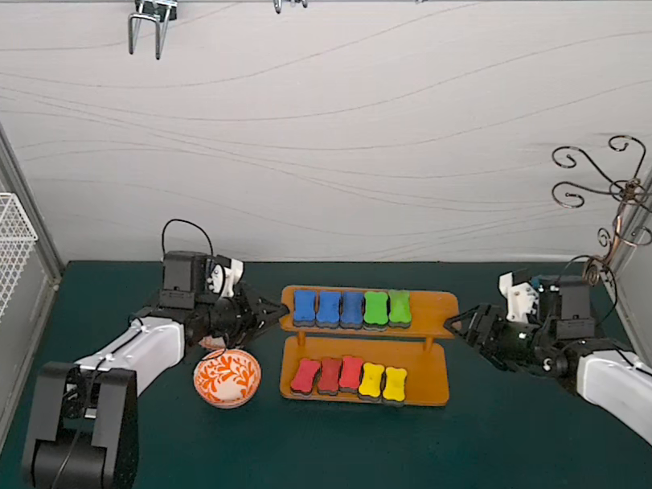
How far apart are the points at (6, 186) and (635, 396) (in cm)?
105.8
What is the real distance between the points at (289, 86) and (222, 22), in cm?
14.1
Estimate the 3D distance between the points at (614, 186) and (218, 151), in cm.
66.4
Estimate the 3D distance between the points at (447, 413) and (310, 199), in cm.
47.8
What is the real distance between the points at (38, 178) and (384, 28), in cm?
67.2
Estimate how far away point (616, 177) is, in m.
0.920
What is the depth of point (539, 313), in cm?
78.9
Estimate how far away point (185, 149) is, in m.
1.060
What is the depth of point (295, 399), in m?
1.035
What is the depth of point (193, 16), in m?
0.880
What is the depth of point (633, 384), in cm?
60.8
